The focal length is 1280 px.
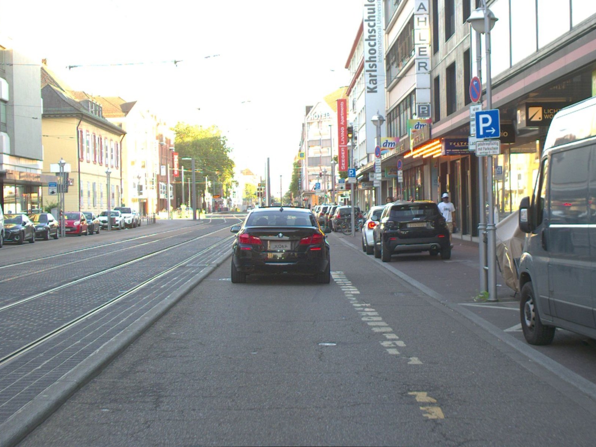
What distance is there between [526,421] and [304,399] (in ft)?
6.01

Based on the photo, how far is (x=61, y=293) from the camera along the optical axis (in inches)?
836

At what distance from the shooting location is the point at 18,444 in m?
7.74

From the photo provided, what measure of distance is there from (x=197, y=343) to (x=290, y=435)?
5630 millimetres

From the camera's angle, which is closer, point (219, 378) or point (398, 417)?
point (398, 417)

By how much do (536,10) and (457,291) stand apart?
1376 centimetres

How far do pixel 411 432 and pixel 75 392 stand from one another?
2.83 meters

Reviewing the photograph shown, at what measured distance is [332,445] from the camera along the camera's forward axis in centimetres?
811

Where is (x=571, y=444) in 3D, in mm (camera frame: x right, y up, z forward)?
(1747, -1401, 8166)

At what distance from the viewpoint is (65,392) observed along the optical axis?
987cm

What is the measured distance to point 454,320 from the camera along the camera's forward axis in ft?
54.2

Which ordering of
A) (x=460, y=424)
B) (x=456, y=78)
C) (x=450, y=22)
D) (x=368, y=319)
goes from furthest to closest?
(x=450, y=22) → (x=456, y=78) → (x=368, y=319) → (x=460, y=424)

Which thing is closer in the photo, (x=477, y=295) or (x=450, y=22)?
(x=477, y=295)

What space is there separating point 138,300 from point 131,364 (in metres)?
7.17

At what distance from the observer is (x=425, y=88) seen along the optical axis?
64370 millimetres

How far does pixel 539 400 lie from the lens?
9.90 metres

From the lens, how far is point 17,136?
76.3 meters

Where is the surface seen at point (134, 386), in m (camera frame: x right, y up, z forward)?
(-1.36, -1.36, 10.67)

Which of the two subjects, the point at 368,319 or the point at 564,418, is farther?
the point at 368,319

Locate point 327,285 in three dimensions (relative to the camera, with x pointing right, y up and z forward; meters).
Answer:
(0.55, -1.15, 23.54)

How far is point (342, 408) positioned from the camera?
30.9 ft

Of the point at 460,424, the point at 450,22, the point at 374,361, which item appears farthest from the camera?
the point at 450,22

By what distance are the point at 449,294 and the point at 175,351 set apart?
8.22 m
